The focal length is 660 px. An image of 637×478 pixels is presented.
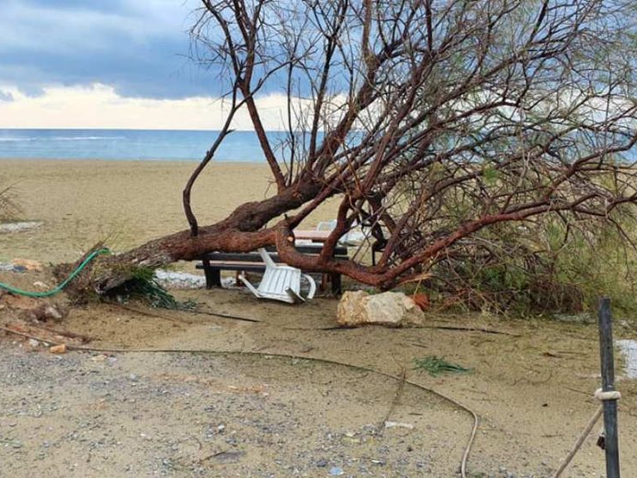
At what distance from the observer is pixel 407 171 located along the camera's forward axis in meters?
5.42

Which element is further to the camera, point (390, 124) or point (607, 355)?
point (390, 124)

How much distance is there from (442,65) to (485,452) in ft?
9.16

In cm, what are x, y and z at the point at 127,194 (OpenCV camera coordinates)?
(-468, -110, 1607)

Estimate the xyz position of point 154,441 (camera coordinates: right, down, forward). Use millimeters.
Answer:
(-805, 996, 3225)

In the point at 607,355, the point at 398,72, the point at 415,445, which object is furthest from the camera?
the point at 398,72

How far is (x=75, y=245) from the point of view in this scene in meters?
9.20

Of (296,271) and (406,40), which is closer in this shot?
(406,40)

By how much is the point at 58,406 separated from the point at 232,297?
2.81 m

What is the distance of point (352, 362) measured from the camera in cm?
449

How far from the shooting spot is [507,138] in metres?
5.10

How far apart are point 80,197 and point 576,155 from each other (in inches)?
499

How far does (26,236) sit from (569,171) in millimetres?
8382

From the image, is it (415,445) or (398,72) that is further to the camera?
(398,72)

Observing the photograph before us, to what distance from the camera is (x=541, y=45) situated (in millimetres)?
4855

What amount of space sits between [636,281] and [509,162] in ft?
7.74

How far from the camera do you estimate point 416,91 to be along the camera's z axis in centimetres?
478

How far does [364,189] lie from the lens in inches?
198

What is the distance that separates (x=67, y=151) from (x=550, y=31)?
4466 cm

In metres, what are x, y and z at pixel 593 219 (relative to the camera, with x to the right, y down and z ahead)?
(2.14, -0.15, 5.12)

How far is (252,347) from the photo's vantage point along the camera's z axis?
15.6ft

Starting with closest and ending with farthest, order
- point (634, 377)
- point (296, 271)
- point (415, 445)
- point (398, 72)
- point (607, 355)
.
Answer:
1. point (607, 355)
2. point (415, 445)
3. point (634, 377)
4. point (398, 72)
5. point (296, 271)

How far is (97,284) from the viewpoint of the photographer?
5566 mm
